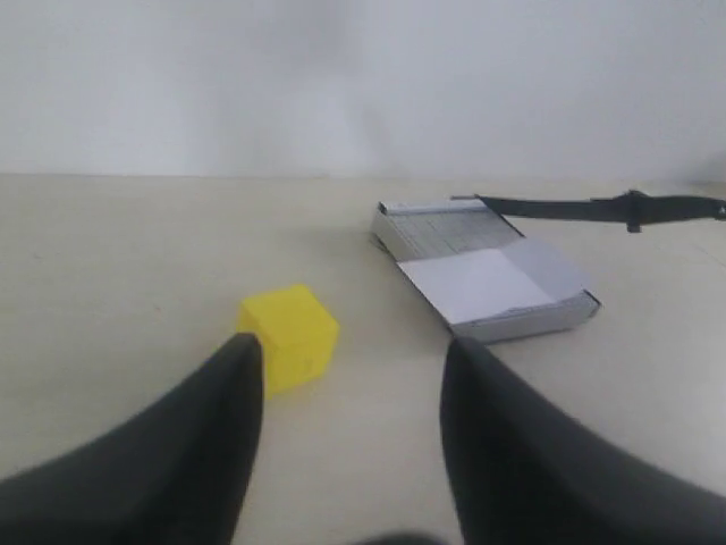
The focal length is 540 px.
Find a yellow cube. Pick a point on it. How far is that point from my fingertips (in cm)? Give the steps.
Where the fingertips would meet: pixel (354, 375), depth ≈ 12.1 cm
Yellow cube: pixel (292, 332), depth ≈ 43.4 cm
Ahead = object depth - fingertip depth = 43.4 - 12.1 = 31.3 cm
Right of the fingertips ≈ -5.0 cm
Down from the fingertips ≈ 3.9 cm
Total distance = √(ahead² + right² + down²) = √(31.3² + (-5.0)² + 3.9²) = 31.9 cm
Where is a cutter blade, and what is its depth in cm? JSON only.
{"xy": [567, 207], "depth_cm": 65.3}
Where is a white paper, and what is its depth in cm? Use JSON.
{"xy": [482, 285], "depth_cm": 59.5}
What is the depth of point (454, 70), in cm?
78.1
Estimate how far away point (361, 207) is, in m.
0.757
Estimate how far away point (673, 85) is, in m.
0.988
